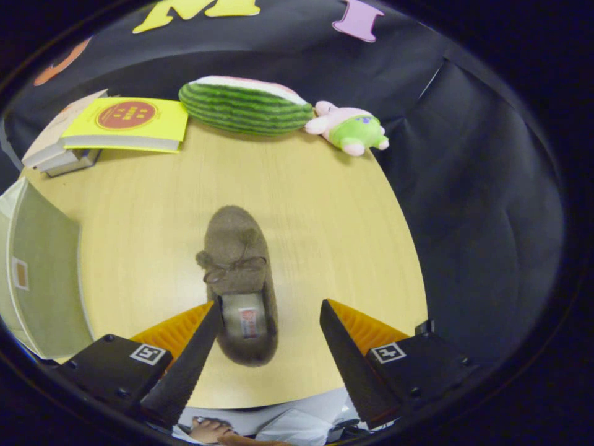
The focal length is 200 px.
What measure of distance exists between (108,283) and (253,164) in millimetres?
360

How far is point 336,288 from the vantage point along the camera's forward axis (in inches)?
12.65

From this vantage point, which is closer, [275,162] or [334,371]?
[334,371]

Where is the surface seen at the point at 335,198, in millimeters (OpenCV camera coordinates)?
(78, -57, 404)

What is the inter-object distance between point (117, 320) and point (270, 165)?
0.422 m

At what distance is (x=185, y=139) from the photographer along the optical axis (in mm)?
351

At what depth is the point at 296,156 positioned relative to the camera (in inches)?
16.63

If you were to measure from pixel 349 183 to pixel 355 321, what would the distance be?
1.242 ft

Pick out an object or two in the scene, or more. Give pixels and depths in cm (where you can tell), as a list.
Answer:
- wooden table (323, 248): 34.6 cm
- pale green storage box (42, 272)
- brown fuzzy shoe (241, 272): 19.9 cm
- watermelon-shaped cushion (244, 106): 31.2 cm
- yellow book (129, 122): 24.7 cm

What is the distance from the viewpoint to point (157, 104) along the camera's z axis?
1.009ft

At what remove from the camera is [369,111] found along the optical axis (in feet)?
2.273

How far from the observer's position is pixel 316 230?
14.04 inches

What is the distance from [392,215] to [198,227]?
413 mm

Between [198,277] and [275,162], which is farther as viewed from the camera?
[275,162]

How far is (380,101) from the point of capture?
63.2cm

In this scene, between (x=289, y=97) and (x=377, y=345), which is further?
(x=289, y=97)

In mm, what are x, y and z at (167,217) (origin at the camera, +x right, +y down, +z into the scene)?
(-204, -13, 277)

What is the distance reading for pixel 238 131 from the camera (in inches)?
14.80
